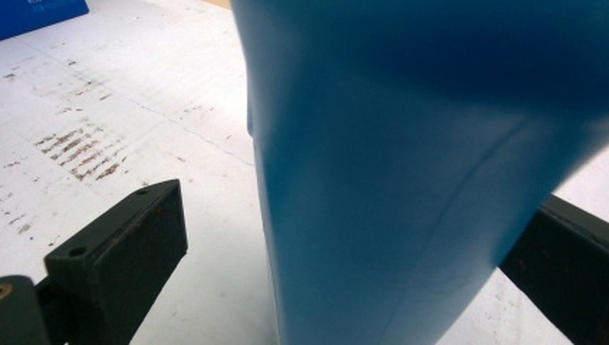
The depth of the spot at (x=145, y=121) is 25.5 cm.
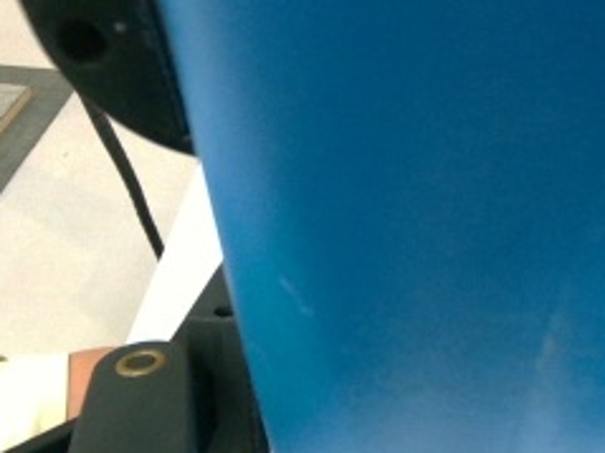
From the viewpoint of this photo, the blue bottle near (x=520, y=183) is 3.8 cm away.
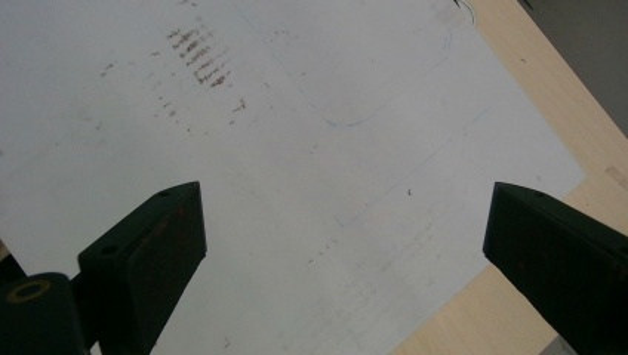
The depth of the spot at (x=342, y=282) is 31.1 cm.
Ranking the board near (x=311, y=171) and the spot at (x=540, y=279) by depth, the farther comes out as the board near (x=311, y=171).
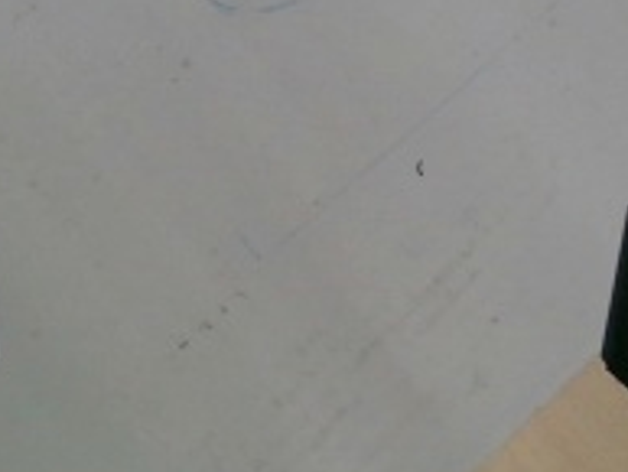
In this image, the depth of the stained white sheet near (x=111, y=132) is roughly 27.4 cm.
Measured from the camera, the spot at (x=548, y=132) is 31.5 cm away.
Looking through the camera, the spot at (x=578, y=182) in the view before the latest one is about 35.1 cm away.
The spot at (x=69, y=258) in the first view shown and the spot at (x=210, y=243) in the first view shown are 13.1 cm apart.
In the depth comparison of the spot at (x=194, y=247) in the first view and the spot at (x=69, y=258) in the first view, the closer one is the spot at (x=69, y=258) in the first view.
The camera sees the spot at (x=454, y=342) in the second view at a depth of 4.9 cm.
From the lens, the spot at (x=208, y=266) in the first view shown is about 17.2 cm away.
